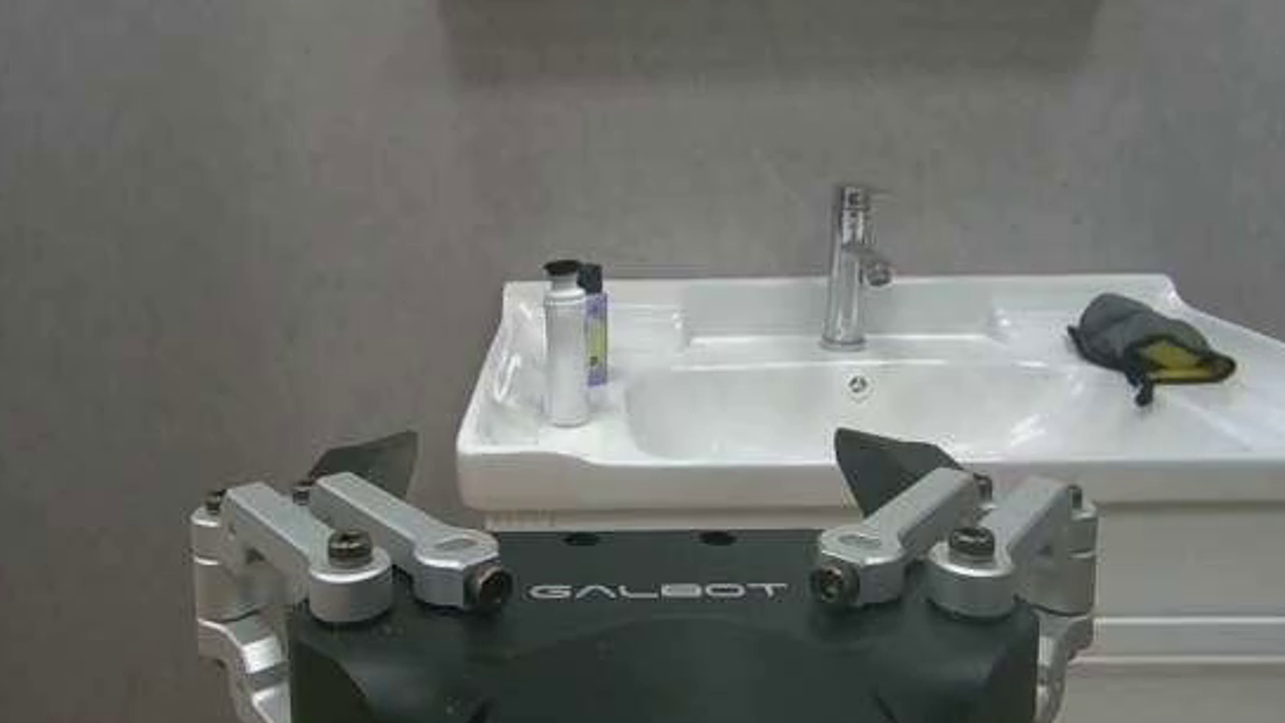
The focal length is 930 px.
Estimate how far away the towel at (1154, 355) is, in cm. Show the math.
True size ≈ 13.5 cm
Opposite edges: (1091, 303), (1189, 384)
Size in the image = √((1189 − 1091)² + (384 − 303)²) = 127 px
Depth = focal length × true size ÷ size in the image = 930 × 13.5 ÷ 127 = 98.9 cm
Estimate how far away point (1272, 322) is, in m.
1.15
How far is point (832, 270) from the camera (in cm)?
106.8
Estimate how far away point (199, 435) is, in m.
1.19
